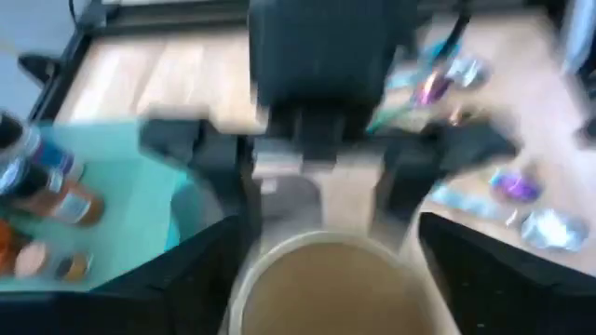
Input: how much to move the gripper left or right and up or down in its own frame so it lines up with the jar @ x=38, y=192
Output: Move the gripper 10.4 inches to the left and 2.5 inches down.
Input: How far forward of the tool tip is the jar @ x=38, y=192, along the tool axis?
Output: Still 6.6 inches.
